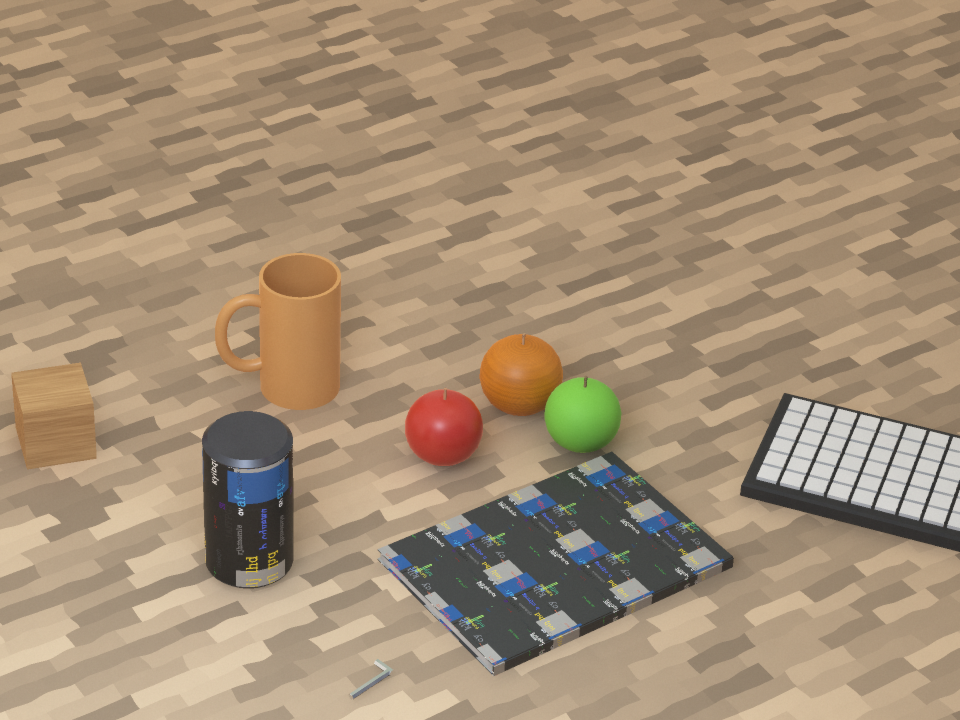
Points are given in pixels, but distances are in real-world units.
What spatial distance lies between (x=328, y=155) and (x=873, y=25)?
0.612 metres

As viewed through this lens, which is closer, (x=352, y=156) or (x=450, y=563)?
(x=450, y=563)

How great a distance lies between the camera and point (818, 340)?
7.440 ft

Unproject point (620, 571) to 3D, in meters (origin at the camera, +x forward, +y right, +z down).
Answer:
(2.000, 0.105, 0.159)

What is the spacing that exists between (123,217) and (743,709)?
790 millimetres

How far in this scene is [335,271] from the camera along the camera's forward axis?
2132mm

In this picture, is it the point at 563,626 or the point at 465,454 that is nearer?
the point at 563,626

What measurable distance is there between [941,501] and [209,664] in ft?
1.919

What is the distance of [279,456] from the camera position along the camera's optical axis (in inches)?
75.61

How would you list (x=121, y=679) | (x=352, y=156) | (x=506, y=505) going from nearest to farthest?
(x=121, y=679) < (x=506, y=505) < (x=352, y=156)

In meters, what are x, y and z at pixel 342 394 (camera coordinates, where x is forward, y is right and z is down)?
(2.180, -0.112, 0.028)

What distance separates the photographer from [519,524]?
204.0cm

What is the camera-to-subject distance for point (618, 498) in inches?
81.49

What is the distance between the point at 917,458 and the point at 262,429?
21.16 inches

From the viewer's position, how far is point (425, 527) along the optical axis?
2.048 m

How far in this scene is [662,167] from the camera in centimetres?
248.0

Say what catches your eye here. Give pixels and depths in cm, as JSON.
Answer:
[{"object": "hex key", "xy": [373, 681], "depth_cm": 190.2}, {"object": "can", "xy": [248, 499], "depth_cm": 192.8}]

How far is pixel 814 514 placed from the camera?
2077 mm
